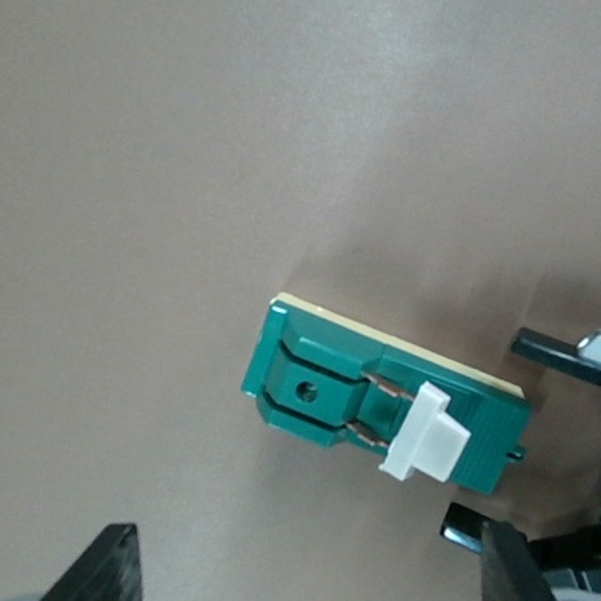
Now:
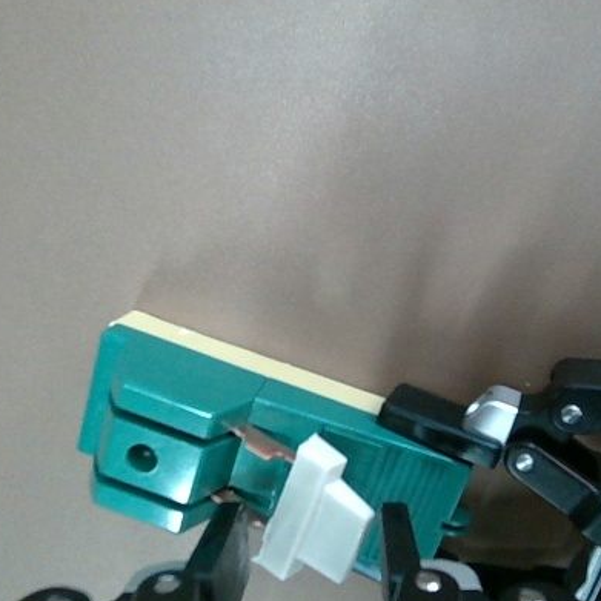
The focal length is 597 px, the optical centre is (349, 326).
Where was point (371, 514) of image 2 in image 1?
[469, 435]
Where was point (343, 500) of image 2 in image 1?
[451, 424]
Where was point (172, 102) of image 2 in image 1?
[328, 139]
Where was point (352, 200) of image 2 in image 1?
[455, 217]
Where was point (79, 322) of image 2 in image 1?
[237, 298]
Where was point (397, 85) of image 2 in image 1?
[495, 136]
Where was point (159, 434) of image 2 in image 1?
[321, 375]
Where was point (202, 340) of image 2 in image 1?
[334, 315]
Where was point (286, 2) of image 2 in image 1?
[419, 73]
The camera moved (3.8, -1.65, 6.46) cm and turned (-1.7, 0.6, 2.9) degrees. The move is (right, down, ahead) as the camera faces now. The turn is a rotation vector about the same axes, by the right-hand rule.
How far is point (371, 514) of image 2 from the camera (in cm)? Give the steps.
In image 1: (469, 435)
Lens distortion: small
Without the rotation = (469, 435) rotated by (1.7, -0.6, -2.9) degrees = (467, 411)
Disparity in y = 411 - 514 = -103 px
Pixels from centre = 411 - 326 = 85 px
Depth = (focal length * move down - pixels from centre * move ahead) / disparity = (597 * (-1.65) - 85 * 6.46) / (-103) = (-985.05 - 549.1) / (-103) = -1534.15 / (-103) = 14.9 cm
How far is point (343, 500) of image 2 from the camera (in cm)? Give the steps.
In image 1: (451, 424)
Lens distortion: small
Without the rotation = (451, 424) rotated by (1.7, -0.6, -2.9) degrees = (449, 401)
Disparity in x = 449 - 343 = 106 px
Pixels from centre = 449 - 349 = 100 px
Depth = (focal length * move right - pixels from centre * move ahead) / disparity = (597 * 3.8 - 100 * 6.46) / 106 = (2268.6 - 646) / 106 = 1622.6 / 106 = 15.3 cm
